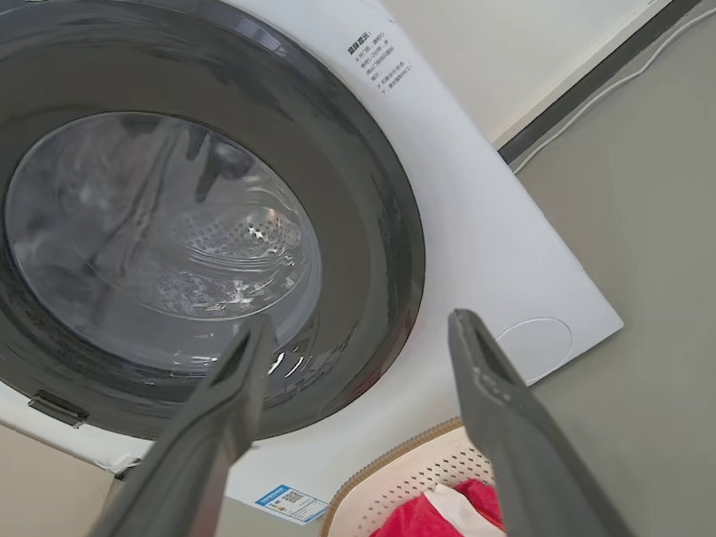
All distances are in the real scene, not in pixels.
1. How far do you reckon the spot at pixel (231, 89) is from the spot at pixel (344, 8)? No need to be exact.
11 centimeters
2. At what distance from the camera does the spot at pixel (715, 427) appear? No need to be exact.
42 centimeters
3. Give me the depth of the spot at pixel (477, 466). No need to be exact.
51 centimeters
